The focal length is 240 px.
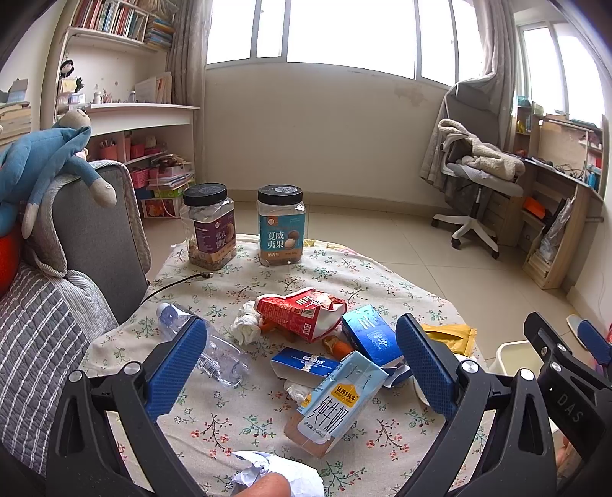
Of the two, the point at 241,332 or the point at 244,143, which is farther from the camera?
the point at 244,143

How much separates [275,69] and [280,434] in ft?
5.86

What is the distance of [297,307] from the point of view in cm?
29.4

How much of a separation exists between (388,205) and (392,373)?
62.85 inches

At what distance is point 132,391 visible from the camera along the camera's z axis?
0.05 m

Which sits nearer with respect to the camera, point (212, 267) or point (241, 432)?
point (241, 432)

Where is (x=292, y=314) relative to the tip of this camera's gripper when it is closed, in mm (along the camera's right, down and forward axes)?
(-11, 44, 163)

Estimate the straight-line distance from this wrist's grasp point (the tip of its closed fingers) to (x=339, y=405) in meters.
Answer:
0.14

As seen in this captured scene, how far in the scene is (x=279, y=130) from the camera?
145.8cm

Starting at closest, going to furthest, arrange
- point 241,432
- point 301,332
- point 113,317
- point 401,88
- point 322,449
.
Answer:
1. point 322,449
2. point 241,432
3. point 301,332
4. point 113,317
5. point 401,88

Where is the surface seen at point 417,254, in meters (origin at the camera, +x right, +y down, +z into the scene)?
(0.616, 0.006, 1.144)

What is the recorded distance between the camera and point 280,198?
0.44 m

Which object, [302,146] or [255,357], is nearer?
[255,357]

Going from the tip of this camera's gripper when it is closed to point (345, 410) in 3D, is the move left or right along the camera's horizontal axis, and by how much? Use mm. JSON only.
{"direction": "right", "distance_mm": 44}

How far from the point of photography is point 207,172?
1597mm

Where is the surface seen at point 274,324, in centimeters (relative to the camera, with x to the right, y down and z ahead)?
(-4.2, 10.9, 35.0)

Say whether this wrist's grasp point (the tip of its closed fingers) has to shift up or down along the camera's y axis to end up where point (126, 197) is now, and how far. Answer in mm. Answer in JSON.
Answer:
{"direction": "up", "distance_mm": 150}

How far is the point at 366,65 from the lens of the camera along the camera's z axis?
1219 mm

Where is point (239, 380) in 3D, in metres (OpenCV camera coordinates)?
(-0.081, 0.164, 0.266)

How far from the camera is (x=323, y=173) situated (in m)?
1.61

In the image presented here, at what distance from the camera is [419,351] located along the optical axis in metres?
0.09

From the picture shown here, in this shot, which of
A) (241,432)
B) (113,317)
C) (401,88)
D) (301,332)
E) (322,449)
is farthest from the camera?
(401,88)

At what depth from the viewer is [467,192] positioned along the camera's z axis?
4.437ft

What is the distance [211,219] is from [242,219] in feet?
3.44

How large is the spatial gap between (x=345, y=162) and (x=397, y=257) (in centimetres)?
81.6

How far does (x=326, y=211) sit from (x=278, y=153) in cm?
53.3

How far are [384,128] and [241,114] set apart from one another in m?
0.99
